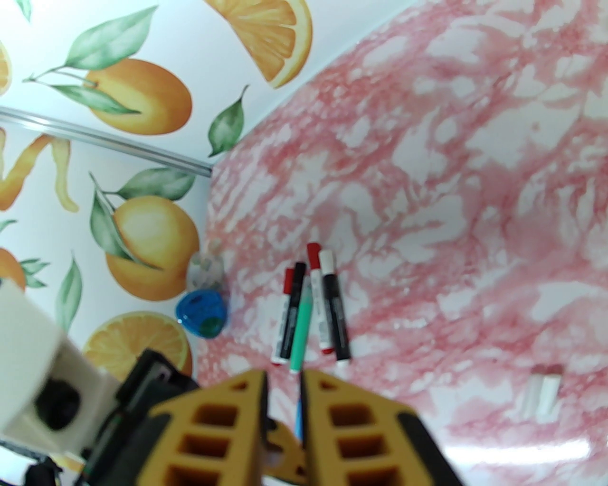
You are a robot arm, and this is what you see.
Of the spot at pixel (227,362) and the spot at pixel (494,66), which lies nearer to the camera? -> Between the spot at pixel (227,362) and the spot at pixel (494,66), the lens is nearest to the spot at pixel (494,66).
Tell me how far it is between the spot at pixel (494,66) and the spot at pixel (274,375). -> The direct distance between the spot at pixel (494,66) and the spot at pixel (274,375) works out to 49.3 cm.
Let me check the distance from the spot at pixel (490,409) to the spot at pixel (389,198). -> The 3D distance between the spot at pixel (490,409) and the spot at pixel (389,198) comes to 24.6 cm.
How far back is the spot at pixel (389,198) relative to the spot at pixel (490,409), as seen by the camera? -> Depth-wise, the spot at pixel (389,198) exceeds the spot at pixel (490,409) by 15.2 cm.
From where the camera stands, is the spot at pixel (274,375) or the spot at pixel (118,325) closer? -> When the spot at pixel (274,375) and the spot at pixel (118,325) are compared by distance to the camera, the closer is the spot at pixel (274,375).
How far away does the spot at pixel (224,295) sit from the point where this was shot? -> The estimated depth of the spot at pixel (224,295) from the camera is 61.7 cm.
